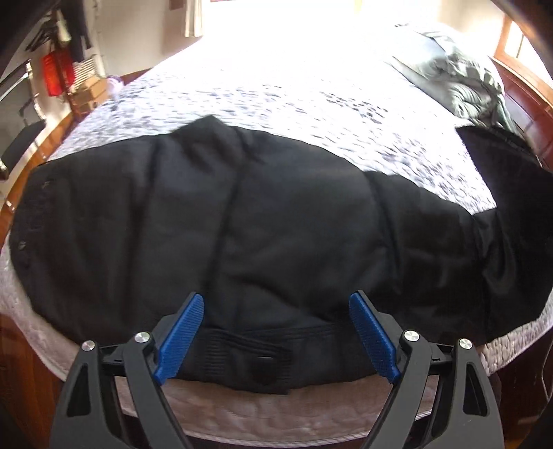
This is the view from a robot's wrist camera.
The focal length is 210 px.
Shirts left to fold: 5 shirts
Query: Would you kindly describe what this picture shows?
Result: A black garment is spread out on a bed with a patterned cover, with two blue-padded gripper fingers in the foreground and some household items in the background.
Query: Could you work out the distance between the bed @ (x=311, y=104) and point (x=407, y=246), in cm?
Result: Roughly 33.9 cm
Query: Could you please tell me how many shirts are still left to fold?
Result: 5 shirts.
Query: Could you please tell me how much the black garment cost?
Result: The photo can't show that.
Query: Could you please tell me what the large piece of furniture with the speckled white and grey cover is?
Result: A bed.
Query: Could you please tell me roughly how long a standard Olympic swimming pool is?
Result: 50 metres.
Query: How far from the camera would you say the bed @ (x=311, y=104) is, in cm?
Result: Roughly 36.5 cm
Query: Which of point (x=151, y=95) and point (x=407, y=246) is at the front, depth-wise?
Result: Point (x=407, y=246)
